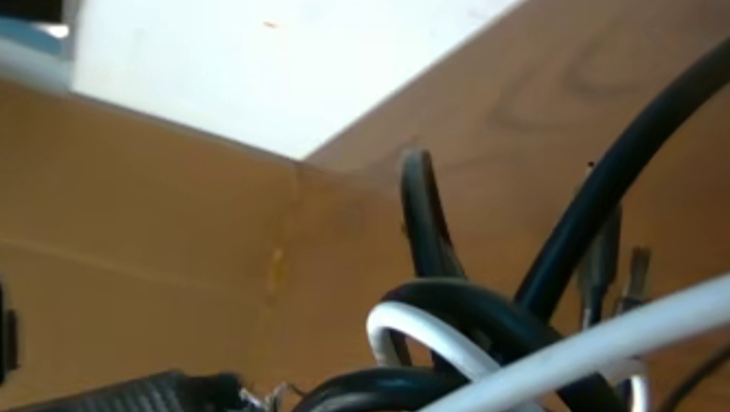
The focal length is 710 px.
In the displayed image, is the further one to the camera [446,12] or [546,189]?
[446,12]

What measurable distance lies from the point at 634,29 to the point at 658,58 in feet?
0.115

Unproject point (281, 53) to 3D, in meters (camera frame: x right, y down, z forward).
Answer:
(-0.093, -0.167, 0.776)

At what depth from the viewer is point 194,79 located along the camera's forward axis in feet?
2.873

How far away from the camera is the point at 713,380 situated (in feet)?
1.157

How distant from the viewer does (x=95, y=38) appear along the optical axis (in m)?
0.815

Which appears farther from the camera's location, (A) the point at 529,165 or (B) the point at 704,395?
(A) the point at 529,165

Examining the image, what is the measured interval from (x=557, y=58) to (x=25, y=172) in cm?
70.8

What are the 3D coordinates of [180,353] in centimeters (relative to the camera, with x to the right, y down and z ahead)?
(-25.4, 20.3, 95.4)

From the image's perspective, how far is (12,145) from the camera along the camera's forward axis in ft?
3.002

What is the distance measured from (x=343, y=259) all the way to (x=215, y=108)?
293mm

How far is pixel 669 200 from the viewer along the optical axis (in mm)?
409

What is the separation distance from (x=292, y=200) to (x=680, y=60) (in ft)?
2.299

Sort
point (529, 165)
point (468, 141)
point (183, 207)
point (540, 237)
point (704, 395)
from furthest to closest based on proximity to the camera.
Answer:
point (183, 207) → point (468, 141) → point (529, 165) → point (540, 237) → point (704, 395)

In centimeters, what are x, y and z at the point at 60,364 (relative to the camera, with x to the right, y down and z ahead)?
(-39.7, 20.8, 88.6)

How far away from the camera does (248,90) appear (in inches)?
34.55

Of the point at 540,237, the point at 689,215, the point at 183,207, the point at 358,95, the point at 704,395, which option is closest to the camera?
the point at 704,395

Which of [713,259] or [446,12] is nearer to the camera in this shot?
[713,259]

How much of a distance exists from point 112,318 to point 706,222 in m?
0.760

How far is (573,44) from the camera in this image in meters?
0.529

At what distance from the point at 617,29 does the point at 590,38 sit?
0.026 metres

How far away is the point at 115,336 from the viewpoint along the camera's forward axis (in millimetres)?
922

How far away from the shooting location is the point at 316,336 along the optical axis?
82.0 centimetres
